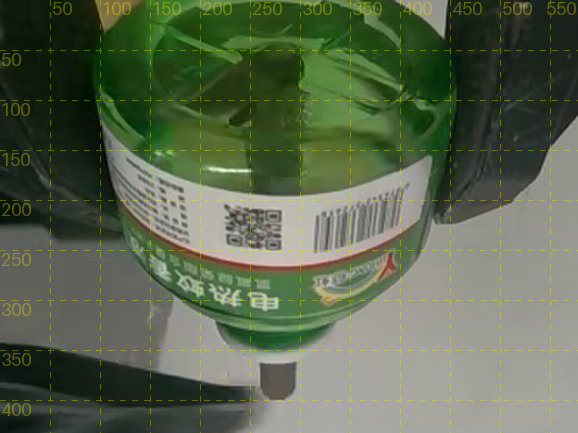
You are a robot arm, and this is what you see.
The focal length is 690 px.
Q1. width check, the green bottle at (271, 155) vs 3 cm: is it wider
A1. yes

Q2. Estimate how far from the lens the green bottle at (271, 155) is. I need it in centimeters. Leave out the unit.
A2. 7.0

